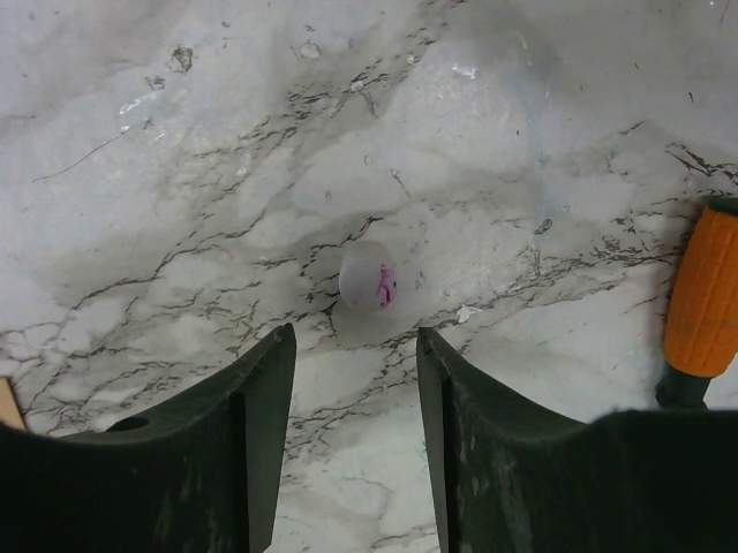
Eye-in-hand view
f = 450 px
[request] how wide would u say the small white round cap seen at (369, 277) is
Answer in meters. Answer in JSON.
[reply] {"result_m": 0.020}
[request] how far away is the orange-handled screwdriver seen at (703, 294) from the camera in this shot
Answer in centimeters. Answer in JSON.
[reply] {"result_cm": 15.7}
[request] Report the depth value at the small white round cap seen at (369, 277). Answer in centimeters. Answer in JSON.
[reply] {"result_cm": 15.2}
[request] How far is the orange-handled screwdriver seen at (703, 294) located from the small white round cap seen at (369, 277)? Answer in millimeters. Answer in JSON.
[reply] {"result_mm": 117}
